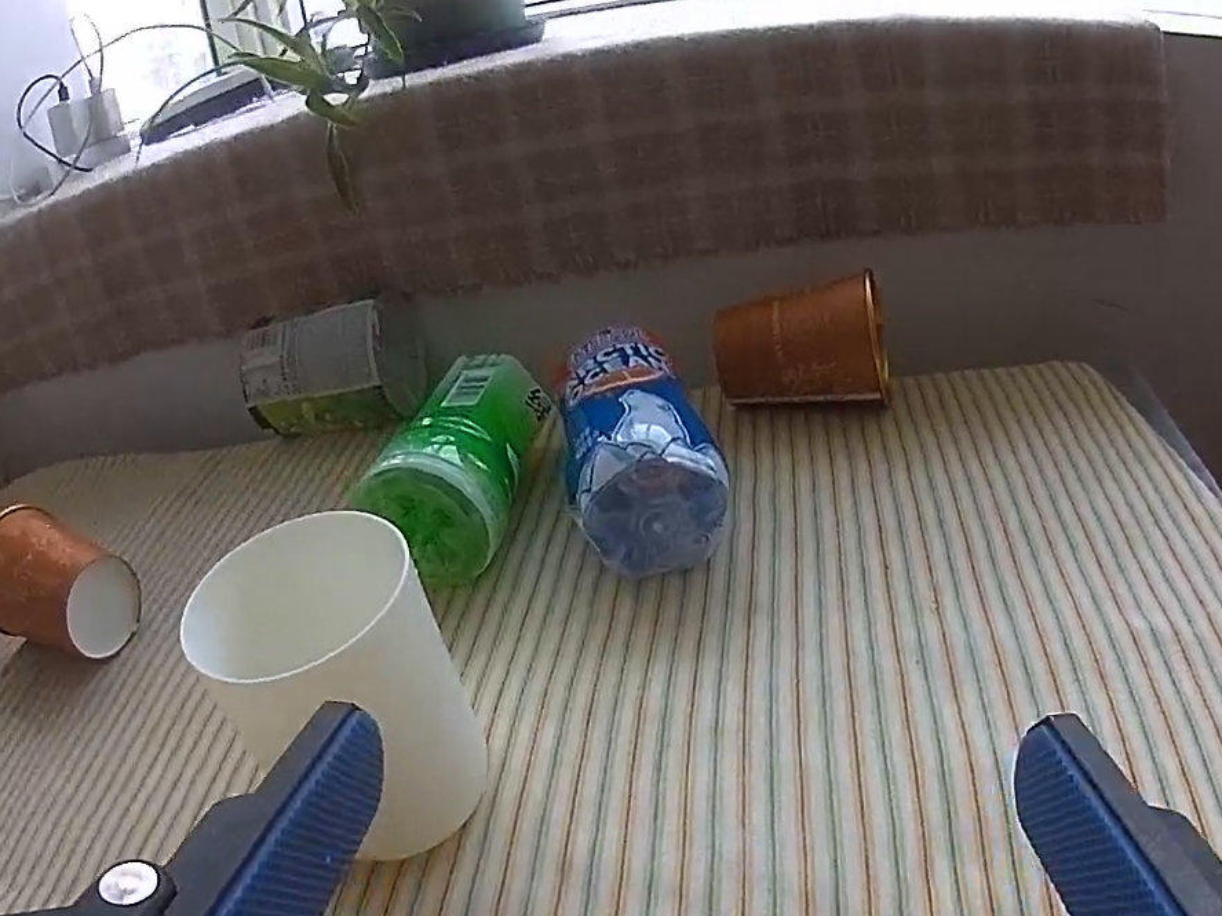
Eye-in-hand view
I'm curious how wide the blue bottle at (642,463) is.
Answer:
About 6.3 centimeters, judging by the image.
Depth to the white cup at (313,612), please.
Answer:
It's roughly 26.4 centimeters from the lens.
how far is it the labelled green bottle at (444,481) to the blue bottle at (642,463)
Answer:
8.4 centimeters
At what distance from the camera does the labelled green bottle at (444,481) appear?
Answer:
33.9 centimeters.
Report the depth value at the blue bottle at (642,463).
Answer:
Roughly 32.7 centimeters.
